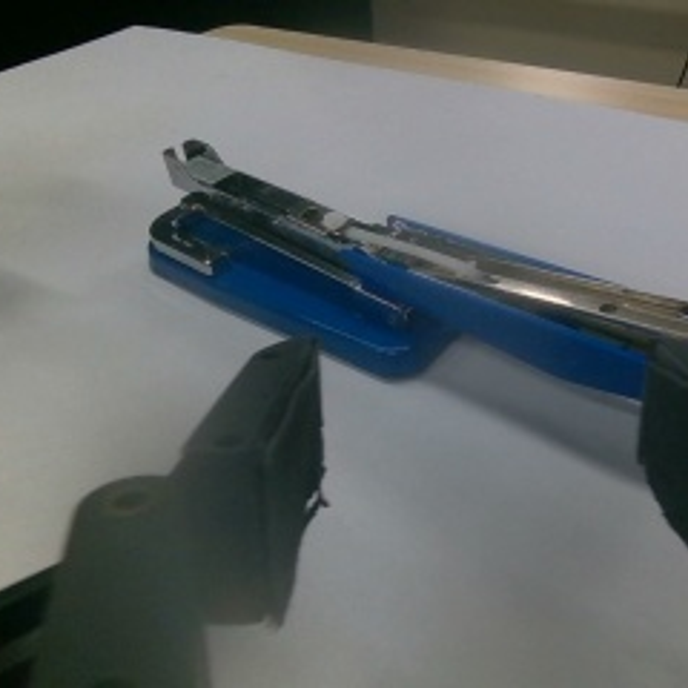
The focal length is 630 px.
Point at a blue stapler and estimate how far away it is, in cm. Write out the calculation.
Pixel: (388, 288)
Edge pixels: (418, 370), (461, 236)
Span in pixels = sqrt((461 - 418)^2 + (370 - 236)^2) = 141 px
True span ≈ 4.2 cm
Depth = focal length * true span / span in pixels = 630 * 4.2 / 141 = 18.8 cm
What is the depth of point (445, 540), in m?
0.149
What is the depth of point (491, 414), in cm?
17.8
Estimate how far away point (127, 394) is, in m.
0.195
